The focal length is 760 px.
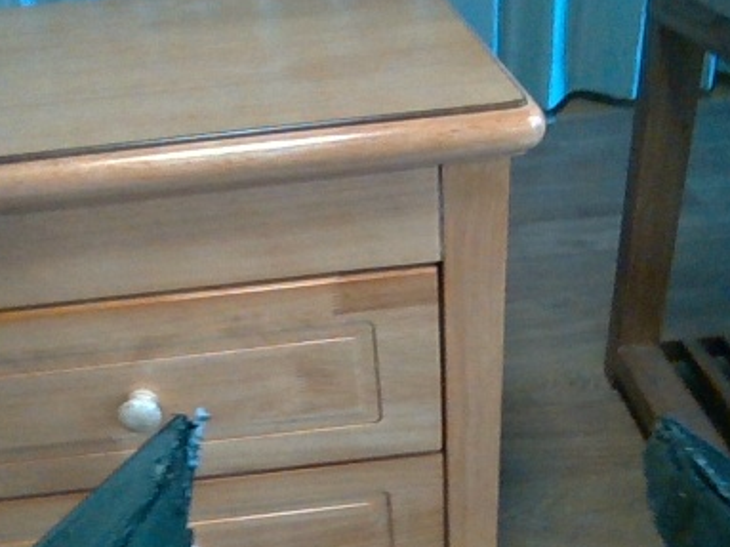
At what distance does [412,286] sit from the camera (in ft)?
1.431

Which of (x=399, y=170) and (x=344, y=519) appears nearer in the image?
(x=399, y=170)

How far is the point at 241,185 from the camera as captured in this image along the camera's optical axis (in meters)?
0.389

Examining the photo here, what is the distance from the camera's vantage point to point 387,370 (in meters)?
0.468

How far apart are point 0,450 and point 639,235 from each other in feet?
2.051

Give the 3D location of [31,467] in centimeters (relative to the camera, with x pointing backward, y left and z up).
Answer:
(-48.6, 21.7, -12.6)

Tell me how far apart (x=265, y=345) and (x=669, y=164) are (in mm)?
489

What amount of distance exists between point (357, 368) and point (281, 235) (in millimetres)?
104

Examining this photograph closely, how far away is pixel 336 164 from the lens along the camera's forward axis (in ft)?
1.255

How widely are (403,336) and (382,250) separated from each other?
61mm

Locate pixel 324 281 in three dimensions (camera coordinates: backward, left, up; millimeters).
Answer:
(-430, 23, -4)

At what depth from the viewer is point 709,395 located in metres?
0.828

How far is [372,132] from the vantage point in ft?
1.245

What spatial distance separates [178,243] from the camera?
407mm

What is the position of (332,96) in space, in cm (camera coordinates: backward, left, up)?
(-41.2, 1.8, 9.6)

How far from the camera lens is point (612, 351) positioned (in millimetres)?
902

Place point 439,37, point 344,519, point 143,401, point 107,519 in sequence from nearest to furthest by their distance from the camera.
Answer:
1. point 107,519
2. point 143,401
3. point 439,37
4. point 344,519

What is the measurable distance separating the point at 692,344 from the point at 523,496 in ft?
0.902

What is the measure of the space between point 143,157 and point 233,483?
24.4 cm

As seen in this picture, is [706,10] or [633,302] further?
[633,302]

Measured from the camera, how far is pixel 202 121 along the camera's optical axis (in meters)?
0.395

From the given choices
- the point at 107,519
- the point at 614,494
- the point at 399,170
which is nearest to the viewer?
the point at 107,519

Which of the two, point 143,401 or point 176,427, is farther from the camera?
point 143,401
